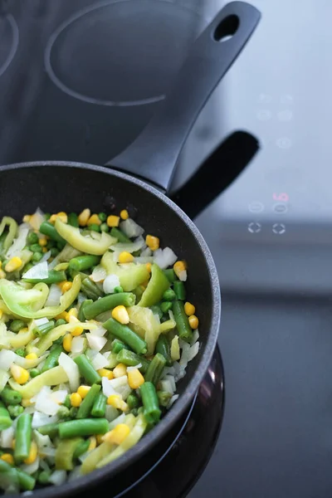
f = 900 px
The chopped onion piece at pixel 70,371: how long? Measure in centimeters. 2.7 centimeters
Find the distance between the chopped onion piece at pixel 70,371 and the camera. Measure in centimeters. 62.0 centimeters
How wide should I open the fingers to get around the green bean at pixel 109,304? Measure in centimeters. 1.0 centimeters
